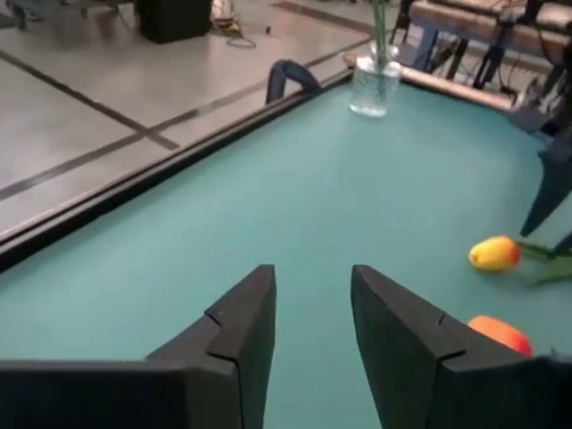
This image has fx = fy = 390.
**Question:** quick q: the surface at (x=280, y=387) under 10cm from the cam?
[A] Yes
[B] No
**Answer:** [B]

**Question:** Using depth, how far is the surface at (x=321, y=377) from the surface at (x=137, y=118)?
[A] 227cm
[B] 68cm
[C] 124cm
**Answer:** [A]

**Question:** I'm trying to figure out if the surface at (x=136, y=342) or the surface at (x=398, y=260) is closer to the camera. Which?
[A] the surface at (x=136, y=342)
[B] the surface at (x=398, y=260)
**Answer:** [A]

